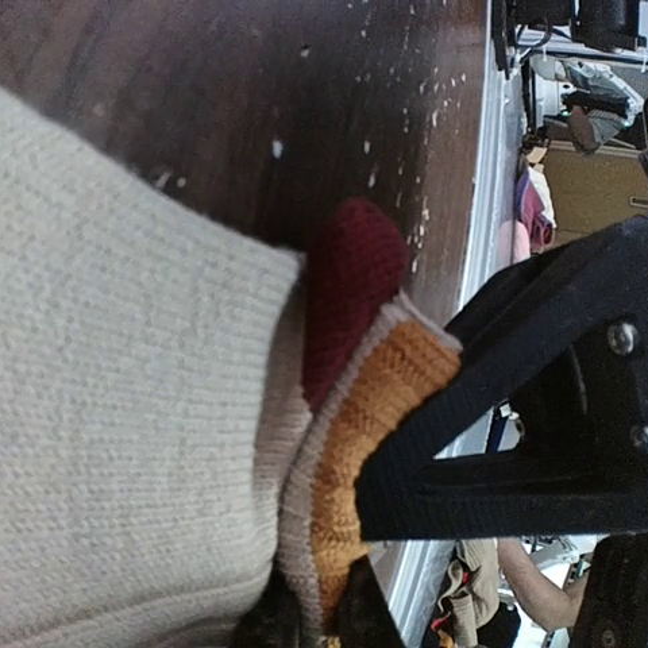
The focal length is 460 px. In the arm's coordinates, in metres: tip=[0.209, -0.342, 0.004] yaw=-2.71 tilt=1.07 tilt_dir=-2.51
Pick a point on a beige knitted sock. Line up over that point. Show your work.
Beige knitted sock: pixel (77, 357)
Where the gripper would land: (304, 568)
Gap right in the image ≈ -0.044 m
Gap up in the image ≈ 0.062 m
Image right, in the arm's axes = (cos(yaw), sin(yaw)) = (cos(-2.71), sin(-2.71)) = (-0.908, -0.418)
Image up, in the arm's axes = (-sin(yaw), cos(yaw)) = (0.418, -0.908)
Move = gap right · image right + gap up · image up = -0.044 · (-0.908, -0.418) + 0.062 · (0.418, -0.908) = (0.066, -0.038) m
New position = tip + move = (0.209, -0.342) + (0.066, -0.038) = (0.275, -0.380) m
Distance to move = √(0.066² + (-0.038)²) = 0.076 m
Already lined up (within 0.02 m)? 0.076 ≥ 0.02, so no
